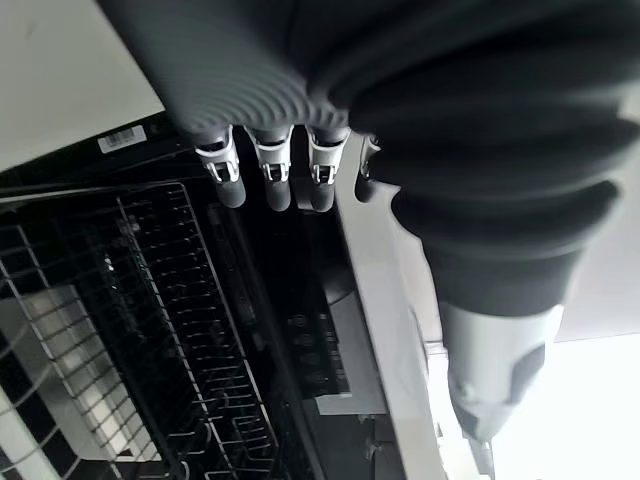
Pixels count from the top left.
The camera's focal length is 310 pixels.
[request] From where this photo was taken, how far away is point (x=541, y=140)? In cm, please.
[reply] 4.8
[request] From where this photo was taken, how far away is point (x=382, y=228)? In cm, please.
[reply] 25.6
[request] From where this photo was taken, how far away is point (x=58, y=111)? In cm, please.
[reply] 32.4
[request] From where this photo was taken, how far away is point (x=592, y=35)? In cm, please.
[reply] 3.8
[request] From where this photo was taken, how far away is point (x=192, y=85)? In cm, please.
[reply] 7.0
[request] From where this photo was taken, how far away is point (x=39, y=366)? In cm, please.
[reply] 42.8
